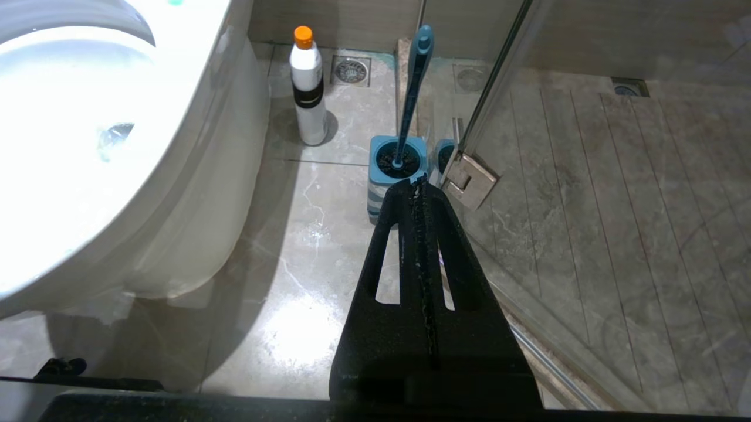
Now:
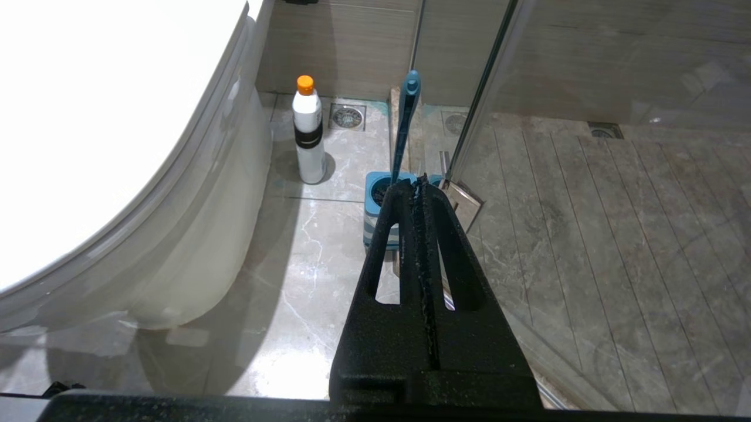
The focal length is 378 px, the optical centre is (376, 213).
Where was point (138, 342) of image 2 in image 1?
[137, 312]
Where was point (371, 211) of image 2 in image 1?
[375, 179]
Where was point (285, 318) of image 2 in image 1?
[286, 287]
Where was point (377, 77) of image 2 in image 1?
[383, 26]
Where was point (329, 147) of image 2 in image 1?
[331, 105]
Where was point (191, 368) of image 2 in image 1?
[192, 338]
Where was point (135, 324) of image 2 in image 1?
[133, 294]
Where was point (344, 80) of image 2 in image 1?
[347, 29]
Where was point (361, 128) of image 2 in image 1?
[366, 83]
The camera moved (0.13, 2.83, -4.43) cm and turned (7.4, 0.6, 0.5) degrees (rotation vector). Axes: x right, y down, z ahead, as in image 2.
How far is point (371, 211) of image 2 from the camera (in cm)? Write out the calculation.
Same point in image 1: (375, 179)
Lens distortion: small
Without the rotation = (375, 179) rotated by (-7.4, -0.6, -0.5) degrees = (371, 228)
Shift in y = 228 - 211 = 17 px
Pixels from centre = 228 - 213 = 15 px
Depth = (focal length × move down - pixels from centre × move ahead) / shift = (378 × 2.83 - 15 × (-4.43)) / 17 = (1069.74 - (-66.45)) / 17 = 1136.19 / 17 = 66.8 cm
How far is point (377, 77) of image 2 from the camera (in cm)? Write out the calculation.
Same point in image 1: (383, 26)
Lens distortion: small
Without the rotation = (383, 26) rotated by (-7.4, -0.6, -0.5) degrees = (377, 83)
Shift in y = 83 - 77 = 6 px, too small to triangulate
Estimated depth ≈ 100.5 cm
